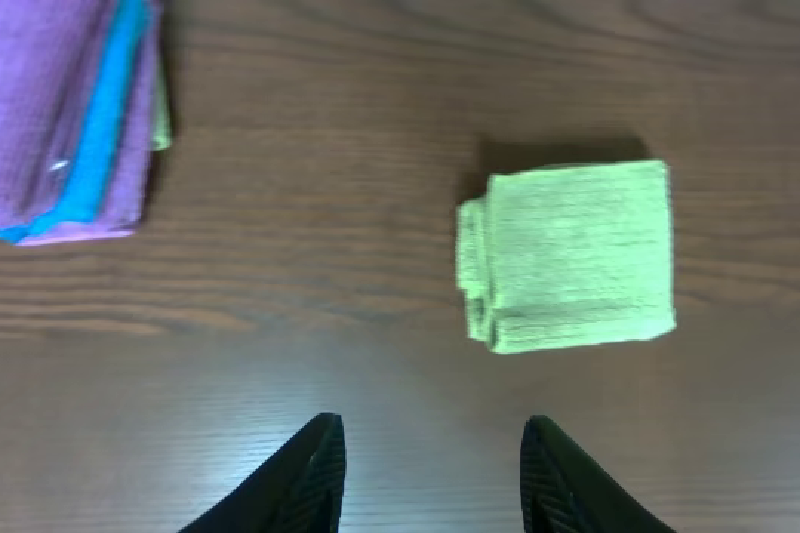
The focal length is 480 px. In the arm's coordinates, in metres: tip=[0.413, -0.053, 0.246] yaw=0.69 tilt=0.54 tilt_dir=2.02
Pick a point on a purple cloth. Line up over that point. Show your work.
Purple cloth: pixel (25, 42)
Where the gripper would land: (377, 338)
Offset right in the picture ≈ -0.173 m
Offset up in the picture ≈ 0.148 m
Picture right, in the arm's axes = (cos(yaw), sin(yaw)) = (cos(0.69), sin(0.69)) = (0.771, 0.637)
Picture up, in the arm's axes = (-sin(yaw), cos(yaw)) = (-0.637, 0.771)
Move = offset right · picture right + offset up · picture up = -0.173 · (0.771, 0.637) + 0.148 · (-0.637, 0.771) = (-0.228, 0.004) m
Goal = tip + move = (0.413, -0.053) + (-0.228, 0.004) = (0.185, -0.049) m
Distance to move = √((-0.228)² + 0.004²) = 0.228 m
Lined up to begin with (within 0.02 m)? 0.228 ≥ 0.02, so no
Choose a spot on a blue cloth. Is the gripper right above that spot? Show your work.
Blue cloth: pixel (77, 206)
Where the gripper would land: (377, 338)
Offset right in the picture ≈ -0.174 m
Offset up in the picture ≈ 0.079 m
Picture right, in the arm's axes = (cos(yaw), sin(yaw)) = (cos(0.69), sin(0.69)) = (0.771, 0.637)
Picture up, in the arm's axes = (-sin(yaw), cos(yaw)) = (-0.637, 0.771)
Move = offset right · picture right + offset up · picture up = -0.174 · (0.771, 0.637) + 0.079 · (-0.637, 0.771) = (-0.184, -0.050) m
Goal = tip + move = (0.413, -0.053) + (-0.184, -0.050) = (0.229, -0.103) m
Distance to move = √((-0.184)² + (-0.050)²) = 0.191 m
Lined up (within 0.02 m)? 0.191 ≥ 0.02, so no
